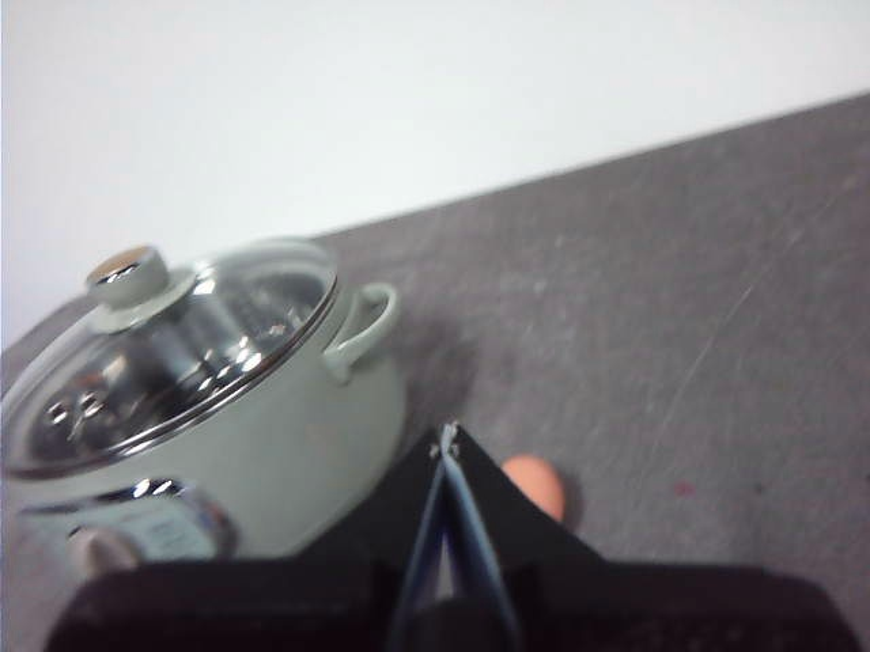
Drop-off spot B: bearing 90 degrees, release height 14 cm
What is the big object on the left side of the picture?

A cooking pot with a glass lid.

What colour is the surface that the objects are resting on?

The surface is grey.

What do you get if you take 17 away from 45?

Taking 17 away from 45 leaves 28.

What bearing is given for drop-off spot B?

The bearing for drop-off spot B is 90 degrees.

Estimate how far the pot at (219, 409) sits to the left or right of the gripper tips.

left by 11.4 centimetres

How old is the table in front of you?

I can't tell its age.

